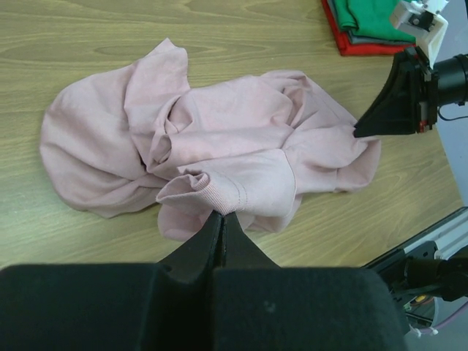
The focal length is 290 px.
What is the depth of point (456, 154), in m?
0.662
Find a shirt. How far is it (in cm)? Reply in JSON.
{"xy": [220, 140], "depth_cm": 32.7}
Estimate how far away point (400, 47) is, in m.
0.615
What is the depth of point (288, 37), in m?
0.503
